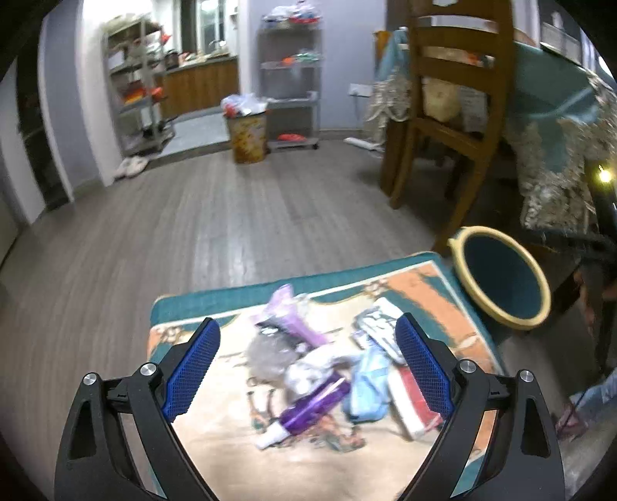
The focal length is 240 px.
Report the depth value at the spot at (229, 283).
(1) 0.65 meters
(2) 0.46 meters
(1) 0.65 meters
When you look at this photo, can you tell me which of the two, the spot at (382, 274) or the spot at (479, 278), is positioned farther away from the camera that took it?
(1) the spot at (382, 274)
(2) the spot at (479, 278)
(2) the spot at (479, 278)
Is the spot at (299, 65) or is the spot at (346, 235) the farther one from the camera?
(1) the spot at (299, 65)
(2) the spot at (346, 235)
(1) the spot at (299, 65)
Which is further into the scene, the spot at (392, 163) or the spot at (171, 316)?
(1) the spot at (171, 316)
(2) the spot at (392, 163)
(2) the spot at (392, 163)
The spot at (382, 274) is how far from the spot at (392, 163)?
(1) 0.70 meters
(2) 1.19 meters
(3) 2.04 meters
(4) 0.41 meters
(1) 0.70 meters
